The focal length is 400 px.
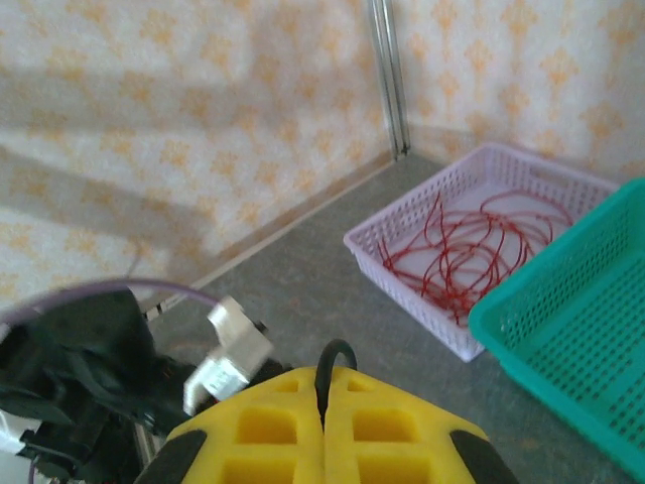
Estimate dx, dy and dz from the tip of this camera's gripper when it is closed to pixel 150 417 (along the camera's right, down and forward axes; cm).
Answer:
(-13.7, 10.4, 21.1)

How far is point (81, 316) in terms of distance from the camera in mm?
274

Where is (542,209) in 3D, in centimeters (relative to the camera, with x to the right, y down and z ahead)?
(36.0, -4.9, 65.2)

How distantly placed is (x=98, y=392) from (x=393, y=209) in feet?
1.571

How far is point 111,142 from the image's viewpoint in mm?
637

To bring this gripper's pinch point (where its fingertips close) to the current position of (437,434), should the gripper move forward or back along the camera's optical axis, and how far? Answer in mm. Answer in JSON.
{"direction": "back", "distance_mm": 31}

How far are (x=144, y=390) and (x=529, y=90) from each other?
0.652 m

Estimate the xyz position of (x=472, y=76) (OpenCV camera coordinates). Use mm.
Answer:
(256, -286, 688)

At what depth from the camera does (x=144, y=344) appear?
295 mm

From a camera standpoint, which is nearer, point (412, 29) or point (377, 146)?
point (412, 29)

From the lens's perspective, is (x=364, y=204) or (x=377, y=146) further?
(x=377, y=146)

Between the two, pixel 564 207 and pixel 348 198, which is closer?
pixel 564 207

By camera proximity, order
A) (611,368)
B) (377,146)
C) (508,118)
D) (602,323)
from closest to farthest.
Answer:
(611,368) < (602,323) < (508,118) < (377,146)

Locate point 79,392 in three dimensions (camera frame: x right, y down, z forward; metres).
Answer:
(-0.204, 0.127, 0.322)

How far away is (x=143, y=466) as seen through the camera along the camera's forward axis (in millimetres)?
522

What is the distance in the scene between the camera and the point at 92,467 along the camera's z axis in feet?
1.531

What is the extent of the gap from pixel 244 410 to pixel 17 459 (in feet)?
2.421

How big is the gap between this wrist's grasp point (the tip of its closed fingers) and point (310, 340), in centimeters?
51.6

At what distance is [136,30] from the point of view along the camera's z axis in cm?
58.5

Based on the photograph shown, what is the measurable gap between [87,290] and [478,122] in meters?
0.688

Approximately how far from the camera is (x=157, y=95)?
0.641 meters

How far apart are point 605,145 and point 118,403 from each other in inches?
26.31

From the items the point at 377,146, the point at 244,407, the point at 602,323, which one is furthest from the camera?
the point at 377,146

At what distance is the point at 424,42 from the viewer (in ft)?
2.421

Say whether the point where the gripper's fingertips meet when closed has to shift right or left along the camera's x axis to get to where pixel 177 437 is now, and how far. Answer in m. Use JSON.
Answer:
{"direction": "left", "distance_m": 0.024}

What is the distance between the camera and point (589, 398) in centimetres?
43.5

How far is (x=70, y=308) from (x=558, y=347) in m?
0.522
